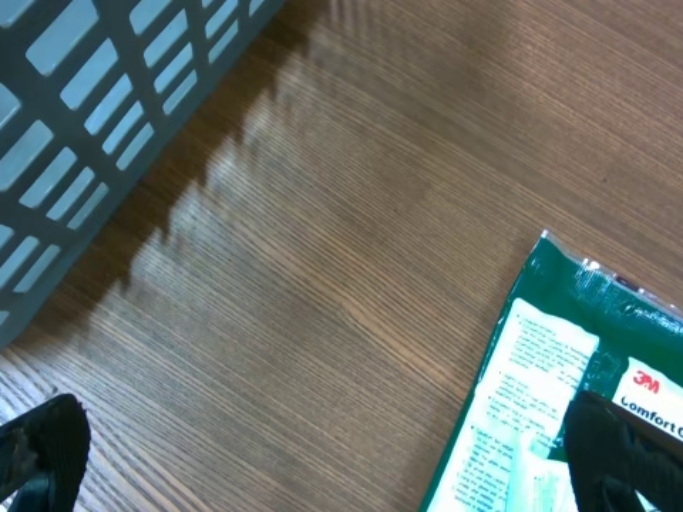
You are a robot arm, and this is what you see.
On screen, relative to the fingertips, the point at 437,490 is lower.
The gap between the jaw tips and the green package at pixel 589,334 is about 22.6cm.
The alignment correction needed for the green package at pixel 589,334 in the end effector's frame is 15.0cm right and 8.4cm down.
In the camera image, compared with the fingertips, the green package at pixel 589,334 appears higher.
